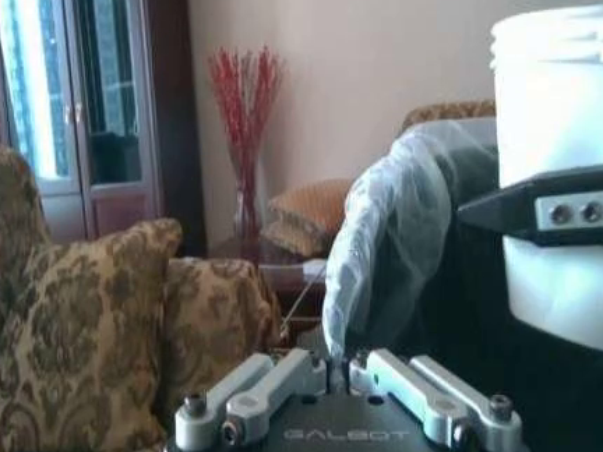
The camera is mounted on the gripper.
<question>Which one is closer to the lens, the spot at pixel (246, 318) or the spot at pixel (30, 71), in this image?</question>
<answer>the spot at pixel (246, 318)</answer>
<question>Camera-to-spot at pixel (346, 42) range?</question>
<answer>7.4 feet</answer>
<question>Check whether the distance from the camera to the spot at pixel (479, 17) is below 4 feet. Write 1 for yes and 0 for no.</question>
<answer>0</answer>
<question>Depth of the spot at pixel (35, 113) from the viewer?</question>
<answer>7.8 feet</answer>
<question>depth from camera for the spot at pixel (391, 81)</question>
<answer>7.3 feet</answer>
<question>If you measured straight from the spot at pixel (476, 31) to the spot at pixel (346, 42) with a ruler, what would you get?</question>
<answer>2.0 feet</answer>
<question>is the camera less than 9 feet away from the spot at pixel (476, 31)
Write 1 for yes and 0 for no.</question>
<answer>1</answer>
